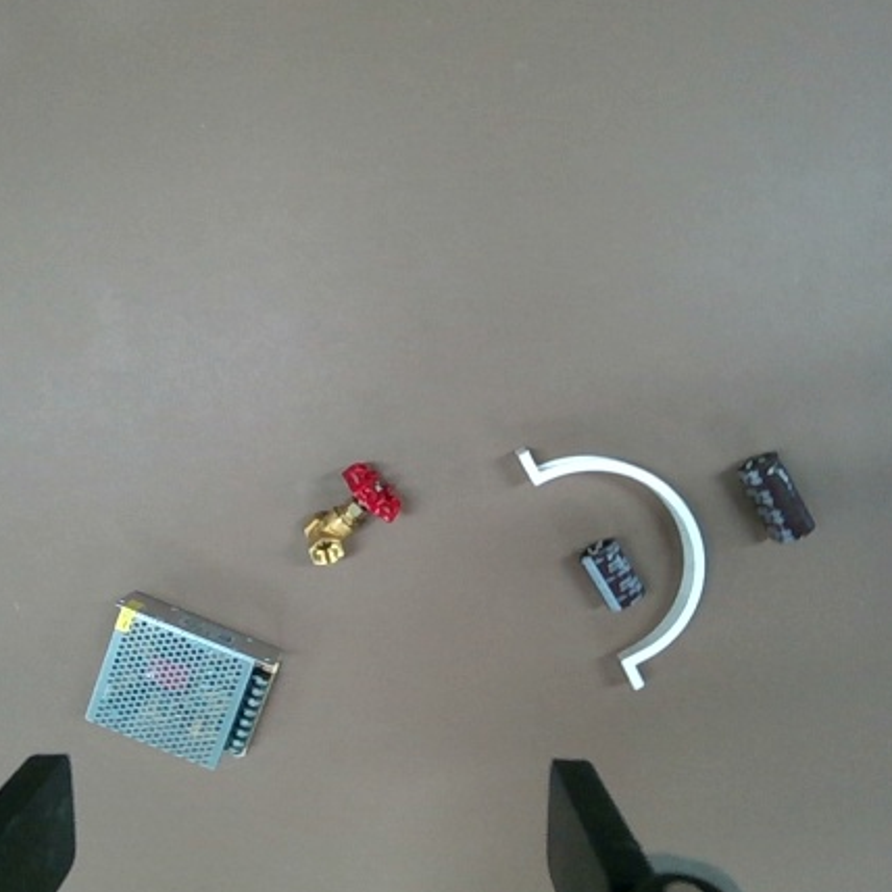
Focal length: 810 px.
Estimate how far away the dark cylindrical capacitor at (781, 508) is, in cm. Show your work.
Real size ≈ 6.5 cm
Edges: (754, 457), (797, 539)
Apparent size = √((797 − 754)² + (539 − 457)²) = 93 px
Distance from the camera = focal length × real size ÷ apparent size = 810 × 6.5 ÷ 93 = 56.6 cm
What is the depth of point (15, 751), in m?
0.673
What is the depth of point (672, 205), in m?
0.570
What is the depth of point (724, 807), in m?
0.630
